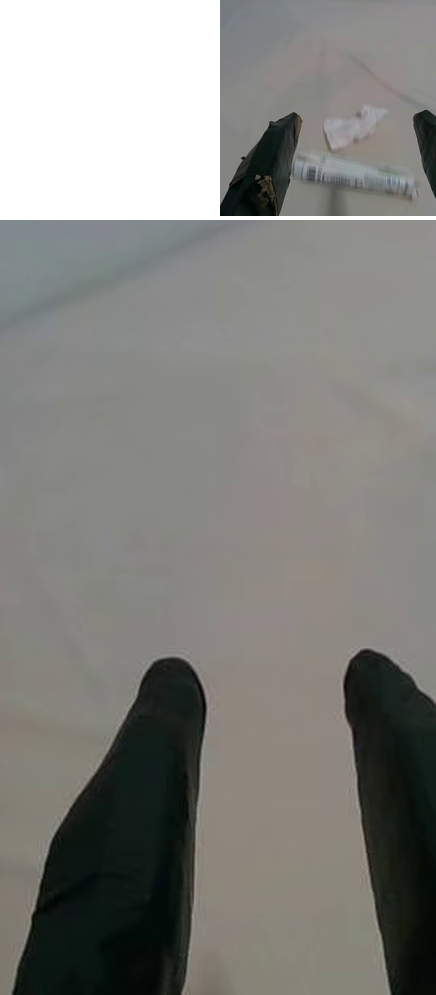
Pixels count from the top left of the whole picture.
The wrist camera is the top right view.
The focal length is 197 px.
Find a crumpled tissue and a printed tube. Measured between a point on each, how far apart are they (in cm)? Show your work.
Crumpled tissue: pixel (353, 129), depth: about 27.9 cm
Printed tube: pixel (351, 174), depth: about 22.5 cm
Gap across the image: about 4.4 cm
Depth gap = 27.9 - 22.5 = 5.4 cm
Total distance = sqrt(gap across the image^2 + depth gap^2) = sqrt(4.4^2 + 5.4^2) = 7.0 cm
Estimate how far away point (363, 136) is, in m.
0.271
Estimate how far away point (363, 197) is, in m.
0.217
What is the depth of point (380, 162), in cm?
24.5
